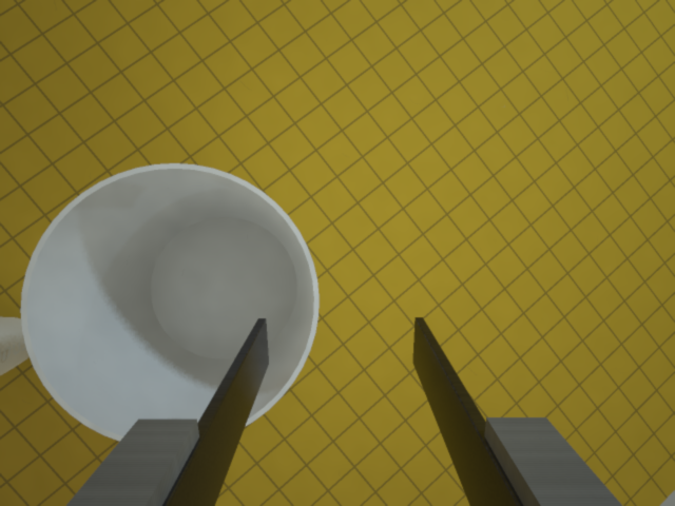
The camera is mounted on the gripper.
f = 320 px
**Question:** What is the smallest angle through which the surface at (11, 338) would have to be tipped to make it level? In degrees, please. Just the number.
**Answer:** 81

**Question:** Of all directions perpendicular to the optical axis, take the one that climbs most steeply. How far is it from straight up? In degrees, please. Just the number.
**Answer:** 83

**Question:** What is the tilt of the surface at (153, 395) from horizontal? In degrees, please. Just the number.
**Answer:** 86

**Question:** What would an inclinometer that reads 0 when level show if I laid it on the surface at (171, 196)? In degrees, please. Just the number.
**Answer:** 85

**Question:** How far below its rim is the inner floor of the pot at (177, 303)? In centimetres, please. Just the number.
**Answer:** 9.9

